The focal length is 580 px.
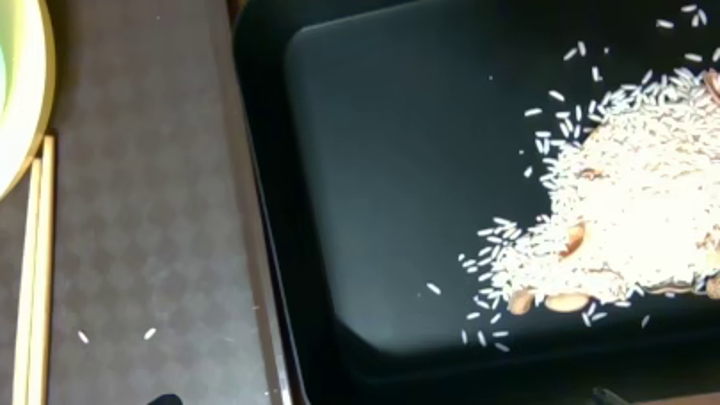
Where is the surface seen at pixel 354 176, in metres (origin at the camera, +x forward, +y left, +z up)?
(0.264, 0.002, 0.011)

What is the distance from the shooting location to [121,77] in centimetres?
27.5

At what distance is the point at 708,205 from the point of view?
24.2 centimetres

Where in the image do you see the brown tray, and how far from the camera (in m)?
(150, 379), 0.284 m

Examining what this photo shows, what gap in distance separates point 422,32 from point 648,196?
12.1cm

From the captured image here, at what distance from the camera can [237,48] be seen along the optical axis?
23.2 cm

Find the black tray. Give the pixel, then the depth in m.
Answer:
(363, 182), 0.263 m

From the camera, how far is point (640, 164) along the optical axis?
0.24 metres

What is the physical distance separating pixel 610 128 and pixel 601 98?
0.53 inches

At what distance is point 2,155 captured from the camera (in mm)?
283

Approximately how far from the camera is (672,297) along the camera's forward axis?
0.811ft

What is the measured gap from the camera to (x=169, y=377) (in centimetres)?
28.3

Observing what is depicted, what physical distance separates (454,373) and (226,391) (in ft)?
0.36

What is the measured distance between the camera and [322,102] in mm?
263

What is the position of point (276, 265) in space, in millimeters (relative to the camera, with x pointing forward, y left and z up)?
(240, 34, -26)

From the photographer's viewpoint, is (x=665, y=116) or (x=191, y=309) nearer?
(x=665, y=116)

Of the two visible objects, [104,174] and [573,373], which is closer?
[573,373]

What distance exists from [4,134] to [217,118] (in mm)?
107

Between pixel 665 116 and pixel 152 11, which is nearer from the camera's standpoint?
pixel 665 116
